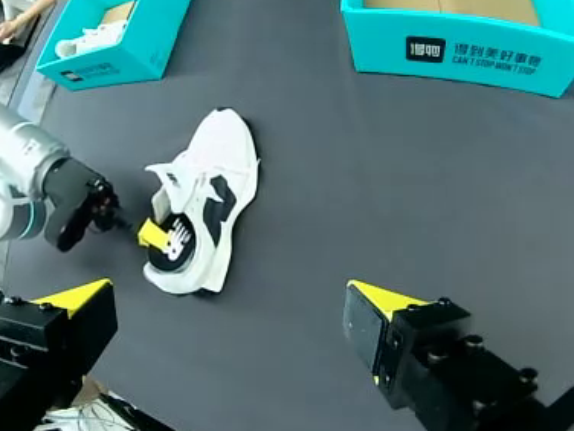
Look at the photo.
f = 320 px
Query: What's the distance to point (292, 55) from the camera position? Answer in inches. Answer in a sentence.
Result: Relative to the camera, point (292, 55) sits at a depth of 19.9 inches.
Query: Tell me the distance from the viewpoint to point (188, 277). Answer in inches. Answer in a sentence.
Result: From the lens, point (188, 277) is about 16.2 inches away.
Query: Length of the straight line joining point (188, 277) and point (292, 55)? Answer in inches. Answer in a sentence.
Result: The direct distance between point (188, 277) and point (292, 55) works out to 15.6 inches.
Query: How much more distant than point (194, 207) is point (132, 401)? Answer in inches. Answer in a sentence.
Result: Subtracting the depth of point (194, 207) from that of point (132, 401) gives 3.5 inches.
Query: In this image, is point (455, 112) over 30 inches away from the camera? Yes or no?
Result: no
